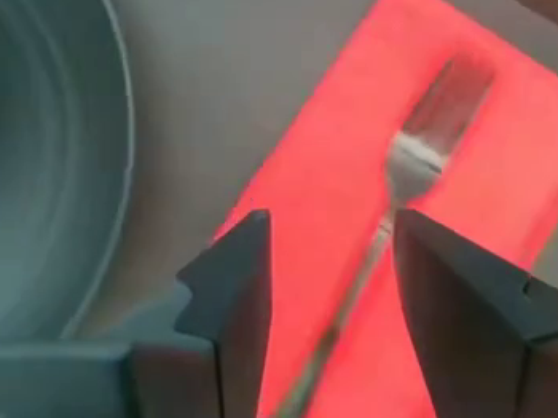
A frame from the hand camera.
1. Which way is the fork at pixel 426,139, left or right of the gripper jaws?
I'd say right.
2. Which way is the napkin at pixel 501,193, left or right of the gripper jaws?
I'd say right.
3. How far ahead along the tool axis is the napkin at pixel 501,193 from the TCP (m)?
0.118 m more.
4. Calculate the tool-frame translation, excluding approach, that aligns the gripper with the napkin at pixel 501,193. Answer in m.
Shift 0.093 m to the right and 0.044 m down.
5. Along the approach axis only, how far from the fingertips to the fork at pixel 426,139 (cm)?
12.8 cm or so.
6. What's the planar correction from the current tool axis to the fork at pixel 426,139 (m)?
In the gripper's frame, pointing the fingers straight at the fork at pixel 426,139 calls for a shift of 0.058 m to the right and 0.021 m down.
